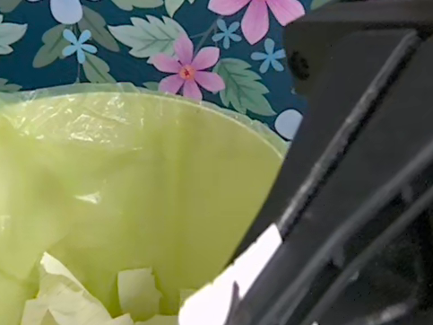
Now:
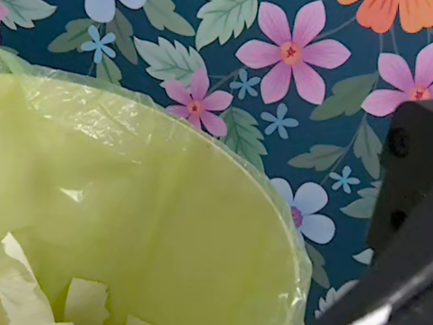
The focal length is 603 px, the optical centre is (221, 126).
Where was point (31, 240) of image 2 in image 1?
[67, 251]
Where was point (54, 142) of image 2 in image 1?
[55, 157]
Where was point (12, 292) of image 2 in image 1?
[64, 305]
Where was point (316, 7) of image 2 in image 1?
out of view
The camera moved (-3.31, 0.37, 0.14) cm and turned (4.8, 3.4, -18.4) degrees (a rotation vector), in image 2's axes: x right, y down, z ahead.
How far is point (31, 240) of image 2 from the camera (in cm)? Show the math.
Same point in image 1: (67, 251)
Lens distortion: small, but non-square pixels can throw off triangulation
Depth by eye ≈ 46.2 cm
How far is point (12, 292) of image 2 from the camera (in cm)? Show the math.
Same point in image 1: (64, 305)
Lens distortion: small, but non-square pixels can throw off triangulation
Depth by eye ≈ 42.0 cm
